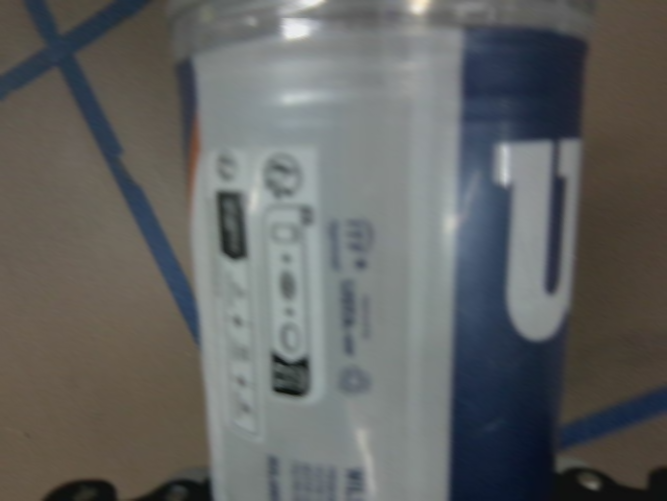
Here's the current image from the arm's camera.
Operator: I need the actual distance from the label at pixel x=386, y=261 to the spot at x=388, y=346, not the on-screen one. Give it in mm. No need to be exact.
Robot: 16 millimeters
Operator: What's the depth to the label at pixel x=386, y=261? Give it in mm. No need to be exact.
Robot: 85 millimeters
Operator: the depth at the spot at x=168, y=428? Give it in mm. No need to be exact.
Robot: 223 millimeters
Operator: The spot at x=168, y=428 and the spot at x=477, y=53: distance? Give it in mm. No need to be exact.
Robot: 209 millimeters
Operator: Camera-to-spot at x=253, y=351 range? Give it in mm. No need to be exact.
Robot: 93 millimeters
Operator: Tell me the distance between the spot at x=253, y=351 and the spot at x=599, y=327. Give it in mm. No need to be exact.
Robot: 158 millimeters
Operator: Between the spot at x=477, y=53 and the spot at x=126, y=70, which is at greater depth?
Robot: The spot at x=126, y=70
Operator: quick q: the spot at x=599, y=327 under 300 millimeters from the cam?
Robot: Yes
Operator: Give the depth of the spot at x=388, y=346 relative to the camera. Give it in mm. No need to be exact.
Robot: 89 millimeters
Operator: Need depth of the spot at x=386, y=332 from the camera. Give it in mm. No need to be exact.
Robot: 88 millimeters
